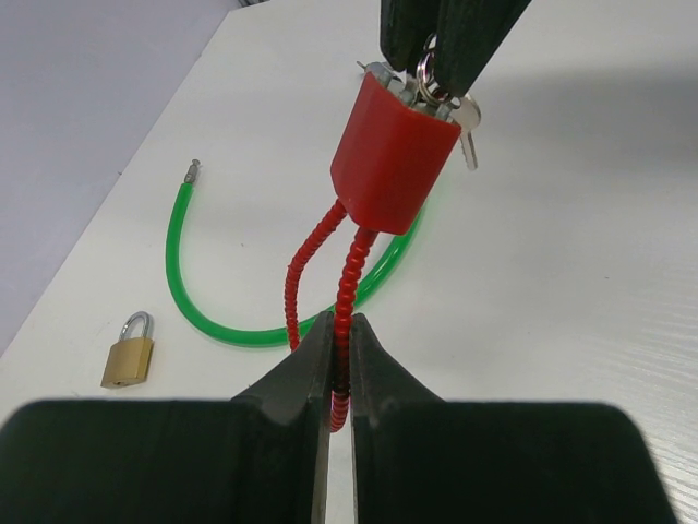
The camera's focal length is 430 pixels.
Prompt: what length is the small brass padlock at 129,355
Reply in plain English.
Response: Roughly 2.9 inches.

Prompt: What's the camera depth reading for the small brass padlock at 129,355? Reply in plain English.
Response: The small brass padlock at 129,355 sits about 15.1 inches away.

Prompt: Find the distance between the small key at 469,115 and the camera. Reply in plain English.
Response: 3.8 inches.

